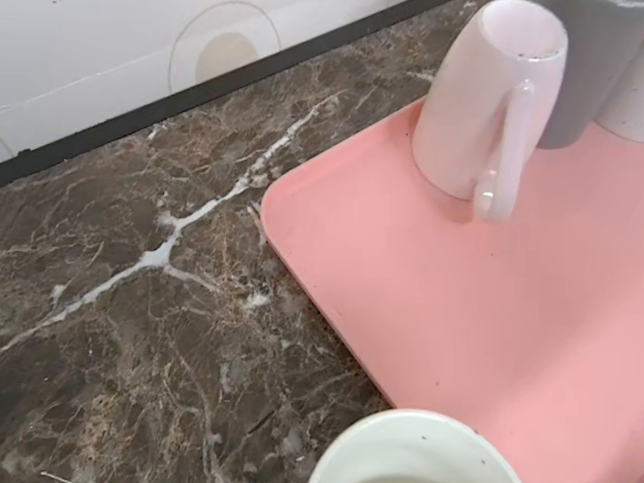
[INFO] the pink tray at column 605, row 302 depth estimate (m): 0.344
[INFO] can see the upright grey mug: yes
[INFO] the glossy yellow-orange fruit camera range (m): not found
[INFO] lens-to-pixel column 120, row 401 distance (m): 0.287
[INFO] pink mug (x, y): column 484, row 101
